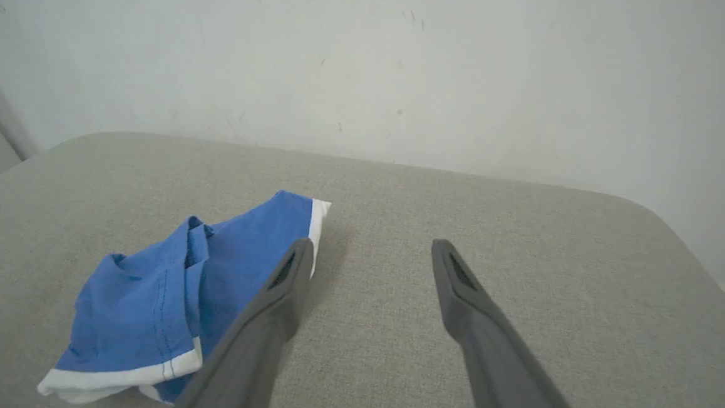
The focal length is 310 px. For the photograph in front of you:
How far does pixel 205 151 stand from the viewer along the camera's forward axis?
1.735 ft

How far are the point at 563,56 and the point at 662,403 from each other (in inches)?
19.00

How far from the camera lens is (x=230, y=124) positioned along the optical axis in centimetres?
71.9

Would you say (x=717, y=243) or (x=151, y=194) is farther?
(x=717, y=243)

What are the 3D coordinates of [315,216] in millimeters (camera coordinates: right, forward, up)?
(-45, 293, -12)

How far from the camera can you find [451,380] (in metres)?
0.23

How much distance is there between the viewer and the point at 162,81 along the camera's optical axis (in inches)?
27.10

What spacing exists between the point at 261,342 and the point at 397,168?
442 millimetres

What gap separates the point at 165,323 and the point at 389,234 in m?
0.23

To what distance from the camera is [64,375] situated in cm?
19.7

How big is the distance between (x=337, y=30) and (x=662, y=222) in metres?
0.61

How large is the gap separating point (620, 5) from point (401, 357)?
56.9 cm

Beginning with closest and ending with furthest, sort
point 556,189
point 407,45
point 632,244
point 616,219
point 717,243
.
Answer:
point 632,244, point 616,219, point 556,189, point 407,45, point 717,243

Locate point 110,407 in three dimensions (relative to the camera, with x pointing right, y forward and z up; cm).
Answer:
(-19.0, 22.7, -15.4)

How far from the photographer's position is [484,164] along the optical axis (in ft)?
2.06

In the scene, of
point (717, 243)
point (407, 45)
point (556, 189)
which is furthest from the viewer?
point (717, 243)

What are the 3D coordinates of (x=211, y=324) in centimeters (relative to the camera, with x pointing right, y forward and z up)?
(-10.3, 21.3, -8.3)

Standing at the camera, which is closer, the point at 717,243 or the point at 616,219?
the point at 616,219

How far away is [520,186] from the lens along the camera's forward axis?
18.59 inches

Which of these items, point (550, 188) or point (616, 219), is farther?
point (550, 188)

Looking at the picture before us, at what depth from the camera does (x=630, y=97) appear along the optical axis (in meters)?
0.49

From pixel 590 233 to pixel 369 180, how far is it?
0.989 feet

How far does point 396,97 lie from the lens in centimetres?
58.7
